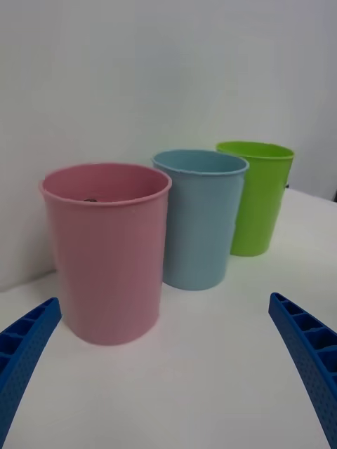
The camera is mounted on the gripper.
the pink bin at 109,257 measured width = 0.144 m
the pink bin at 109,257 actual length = 0.270 m
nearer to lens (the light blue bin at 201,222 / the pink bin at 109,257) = the pink bin
